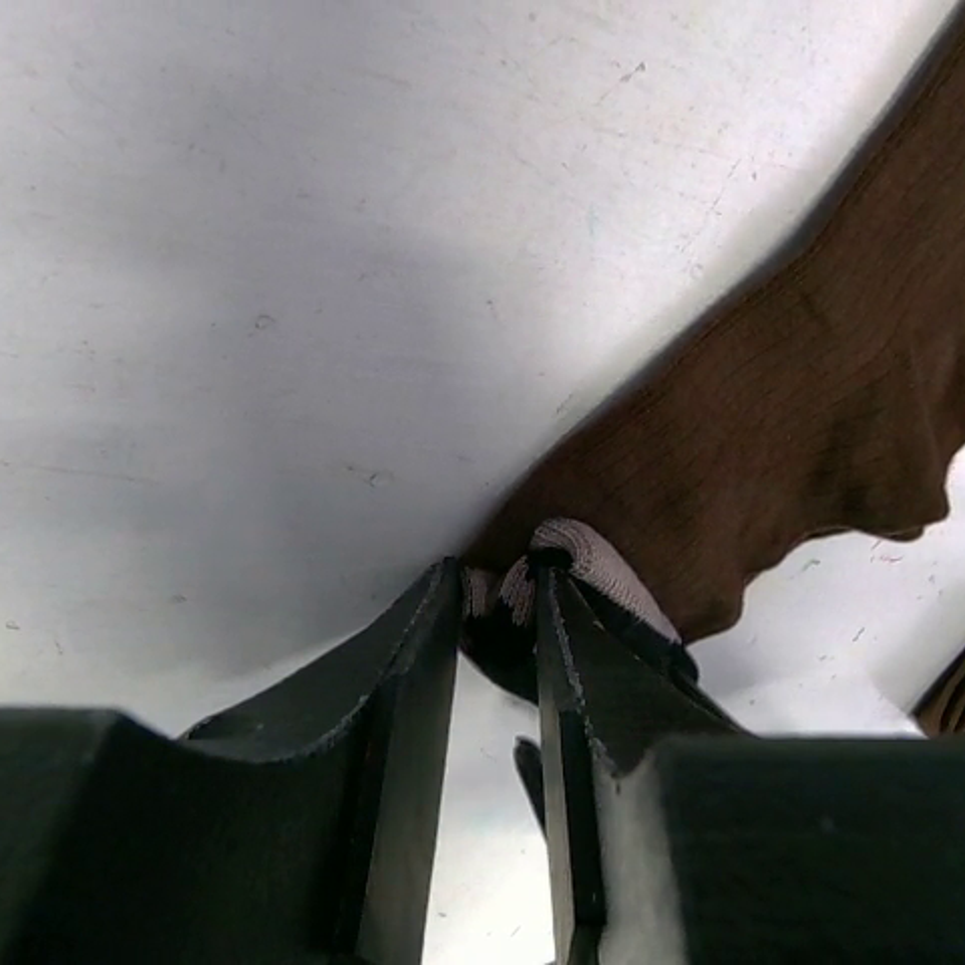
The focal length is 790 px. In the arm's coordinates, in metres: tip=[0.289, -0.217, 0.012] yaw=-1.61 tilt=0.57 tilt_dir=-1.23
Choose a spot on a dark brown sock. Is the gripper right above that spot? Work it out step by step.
Dark brown sock: at (817, 407)
Spot straight below the gripper: (489, 573)
Error right in the image ≈ 0.081 m
Error up in the image ≈ 0.013 m
Image right, in the arm's axes = (cos(yaw), sin(yaw)) = (cos(-1.61), sin(-1.61)) = (-0.039, -0.999)
Image up, in the arm's axes = (-sin(yaw), cos(yaw)) = (0.999, -0.039)
Move = error right × image right + error up × image up = 0.081 × (-0.039, -0.999) + 0.013 × (0.999, -0.039) = (0.010, -0.081) m
Target = tip + move = (0.289, -0.217) + (0.010, -0.081) = (0.299, -0.298) m
Length of the move = √(0.010² + (-0.081)²) = 0.082 m
Lined up (within 0.02 m)? 0.082 ≥ 0.02, so no
